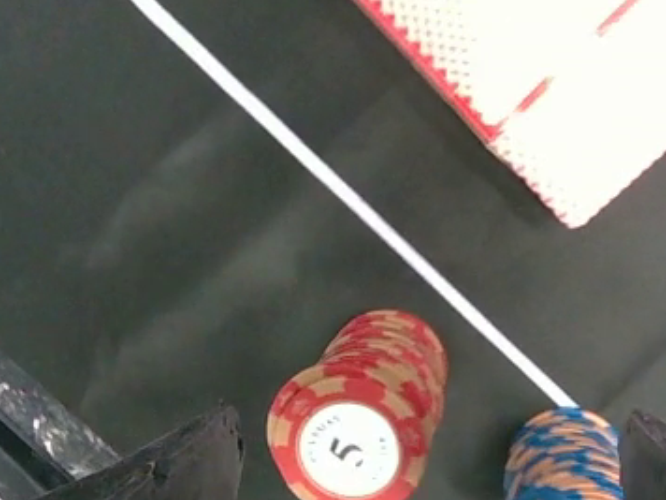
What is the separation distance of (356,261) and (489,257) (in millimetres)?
44

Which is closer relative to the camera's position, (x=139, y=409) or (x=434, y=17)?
(x=434, y=17)

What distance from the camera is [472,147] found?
0.23 meters

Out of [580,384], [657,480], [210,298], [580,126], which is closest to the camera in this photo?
[657,480]

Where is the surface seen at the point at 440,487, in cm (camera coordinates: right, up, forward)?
(3.8, -8.5, 25.4)

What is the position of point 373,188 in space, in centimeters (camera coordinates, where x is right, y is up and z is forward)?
(1.4, 2.0, 24.4)

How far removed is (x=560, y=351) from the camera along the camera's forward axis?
0.781ft

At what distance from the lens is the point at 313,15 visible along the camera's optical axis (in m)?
0.24

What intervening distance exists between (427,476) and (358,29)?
15.2 cm

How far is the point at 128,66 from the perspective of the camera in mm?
257

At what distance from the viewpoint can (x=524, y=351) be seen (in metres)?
0.24

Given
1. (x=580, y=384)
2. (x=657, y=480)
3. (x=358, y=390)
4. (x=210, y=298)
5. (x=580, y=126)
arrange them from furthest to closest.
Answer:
1. (x=210, y=298)
2. (x=580, y=384)
3. (x=580, y=126)
4. (x=358, y=390)
5. (x=657, y=480)

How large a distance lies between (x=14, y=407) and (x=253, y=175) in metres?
0.14

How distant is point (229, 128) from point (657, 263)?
147mm

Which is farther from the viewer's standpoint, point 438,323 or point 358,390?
point 438,323

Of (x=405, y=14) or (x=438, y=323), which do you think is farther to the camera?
(x=438, y=323)

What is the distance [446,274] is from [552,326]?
0.131ft

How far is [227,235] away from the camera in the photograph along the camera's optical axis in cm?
25.8

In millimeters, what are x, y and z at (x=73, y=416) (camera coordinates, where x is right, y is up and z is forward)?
(-96, -63, 283)

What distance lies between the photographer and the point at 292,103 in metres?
0.25

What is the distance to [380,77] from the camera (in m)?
0.24

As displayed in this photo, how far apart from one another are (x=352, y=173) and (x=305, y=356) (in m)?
0.07

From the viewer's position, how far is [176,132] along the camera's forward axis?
257 millimetres
